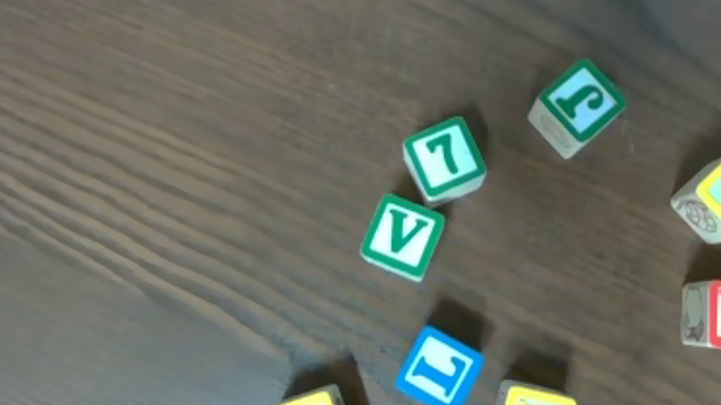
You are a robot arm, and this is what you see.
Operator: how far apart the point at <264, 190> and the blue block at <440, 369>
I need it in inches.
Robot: 4.9
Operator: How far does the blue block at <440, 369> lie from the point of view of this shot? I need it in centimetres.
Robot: 26.6
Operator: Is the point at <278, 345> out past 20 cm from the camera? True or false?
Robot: True
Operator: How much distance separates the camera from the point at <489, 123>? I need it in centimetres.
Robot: 31.5
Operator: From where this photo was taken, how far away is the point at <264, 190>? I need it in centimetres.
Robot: 31.9
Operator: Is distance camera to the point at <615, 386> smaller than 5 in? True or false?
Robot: False
